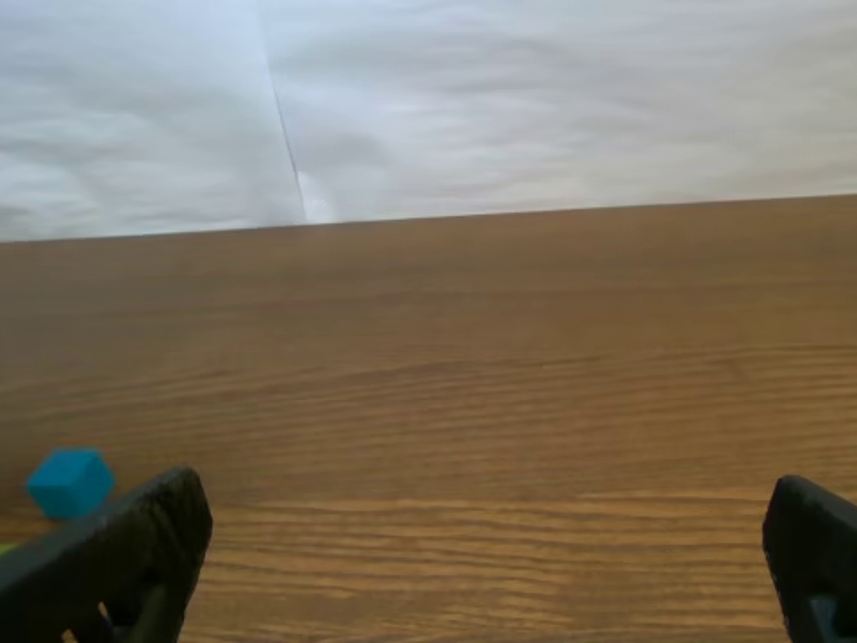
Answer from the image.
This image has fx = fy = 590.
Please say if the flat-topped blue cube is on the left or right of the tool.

left

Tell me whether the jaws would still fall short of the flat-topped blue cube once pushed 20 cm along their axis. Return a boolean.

false

